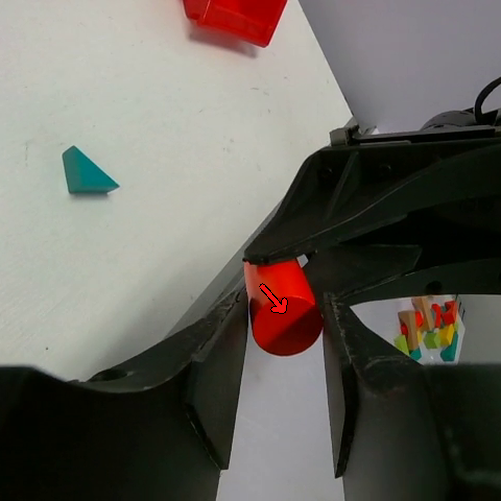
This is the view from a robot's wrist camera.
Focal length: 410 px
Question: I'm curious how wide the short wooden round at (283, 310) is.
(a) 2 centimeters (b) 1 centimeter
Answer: (a)

